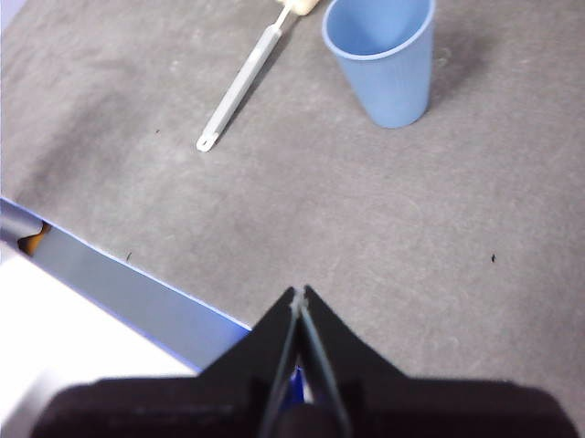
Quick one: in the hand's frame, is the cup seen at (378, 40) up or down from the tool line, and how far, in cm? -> The gripper should go 9 cm up.
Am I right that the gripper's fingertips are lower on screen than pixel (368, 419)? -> No.
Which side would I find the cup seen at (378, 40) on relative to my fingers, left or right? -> Right, as far as I can tell.
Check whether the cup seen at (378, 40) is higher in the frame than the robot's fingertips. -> Yes.
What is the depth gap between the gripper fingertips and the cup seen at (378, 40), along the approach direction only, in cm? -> 27 cm from the fingertips.
